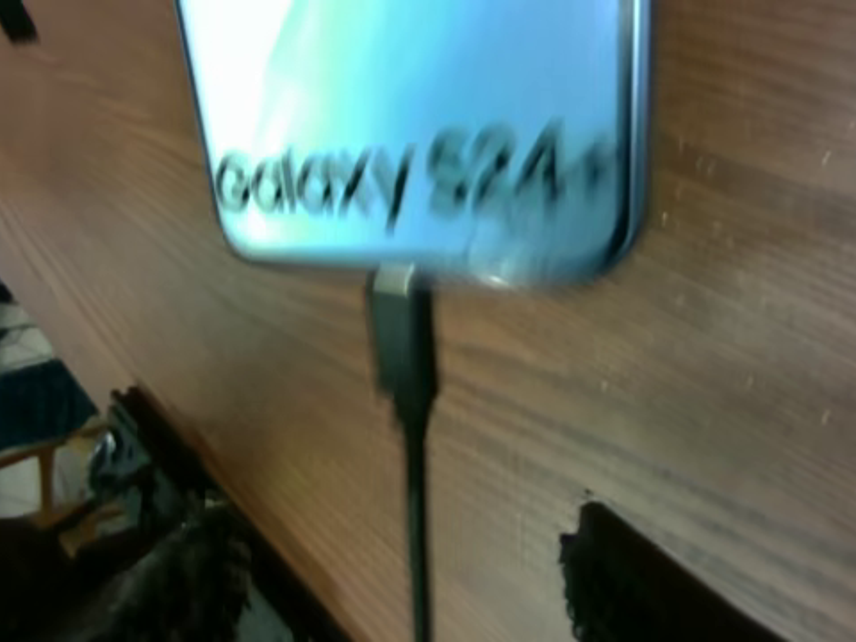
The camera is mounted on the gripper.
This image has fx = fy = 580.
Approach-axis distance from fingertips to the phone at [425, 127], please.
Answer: 0.9cm
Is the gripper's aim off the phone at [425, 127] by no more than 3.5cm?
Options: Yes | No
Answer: No
